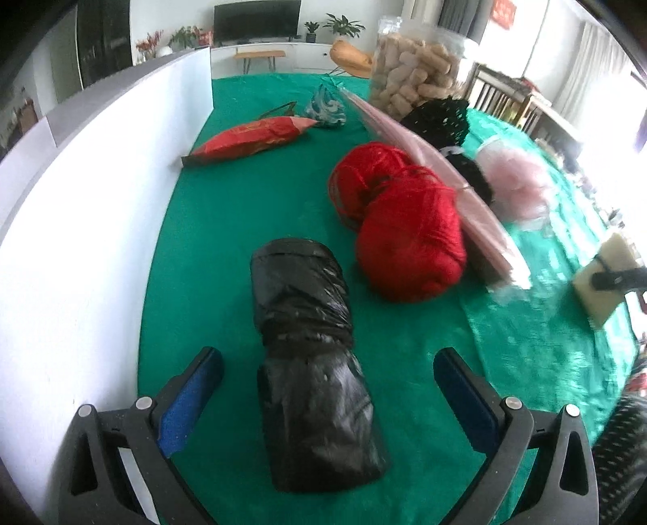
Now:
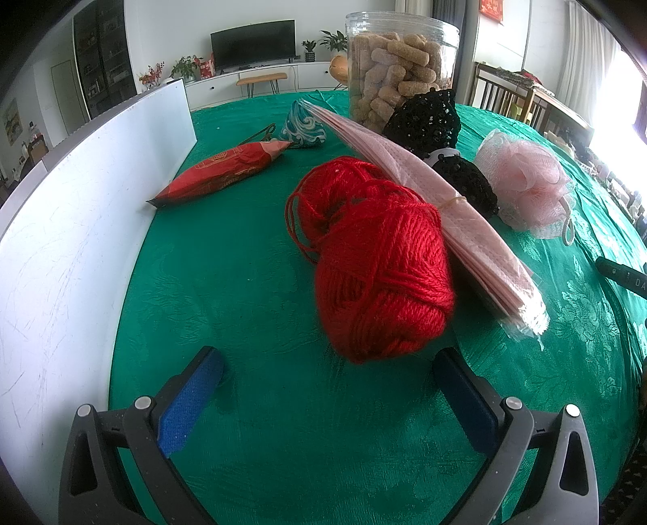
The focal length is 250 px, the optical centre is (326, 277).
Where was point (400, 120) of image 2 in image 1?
[419, 118]
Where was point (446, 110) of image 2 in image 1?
[459, 115]
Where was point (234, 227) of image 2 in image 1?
[269, 190]
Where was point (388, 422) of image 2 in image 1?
[412, 355]
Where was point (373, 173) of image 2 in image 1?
[404, 159]
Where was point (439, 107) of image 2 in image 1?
[454, 112]
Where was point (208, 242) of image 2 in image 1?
[245, 201]
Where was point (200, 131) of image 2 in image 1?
[216, 99]
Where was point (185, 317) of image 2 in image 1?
[228, 265]
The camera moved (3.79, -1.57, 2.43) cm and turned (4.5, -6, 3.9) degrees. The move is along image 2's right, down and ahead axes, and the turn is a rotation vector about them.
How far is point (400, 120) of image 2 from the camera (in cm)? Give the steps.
Same point in image 1: (419, 118)
Lens distortion: too large to triangulate
Depth: about 16.9 cm
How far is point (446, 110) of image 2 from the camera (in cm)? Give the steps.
Same point in image 1: (459, 115)
Lens distortion: too large to triangulate
Depth: about 14.6 cm
